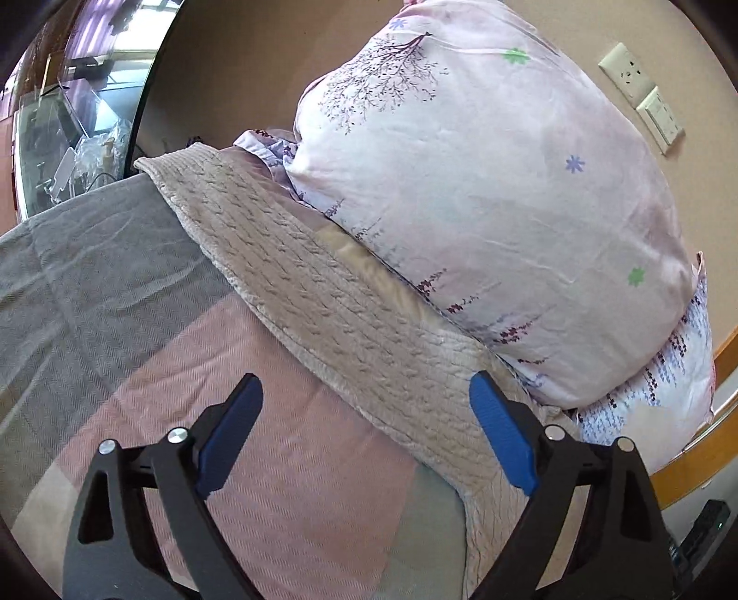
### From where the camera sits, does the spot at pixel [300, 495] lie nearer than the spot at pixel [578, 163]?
yes

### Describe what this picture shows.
A two-fingered gripper with blue pads is held over a bed, where a beige cable-knit item lies in front of floral pillows.

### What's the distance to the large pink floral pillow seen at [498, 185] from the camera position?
197 mm

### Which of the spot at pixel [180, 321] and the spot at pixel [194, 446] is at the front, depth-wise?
the spot at pixel [194, 446]

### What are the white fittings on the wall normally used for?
They are used for plugging in electrical devices.

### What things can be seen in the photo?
Floral pillows, a beige knitted item, a grey and pink bed cover, wall sockets, a glass surface with some items, and a gripper.

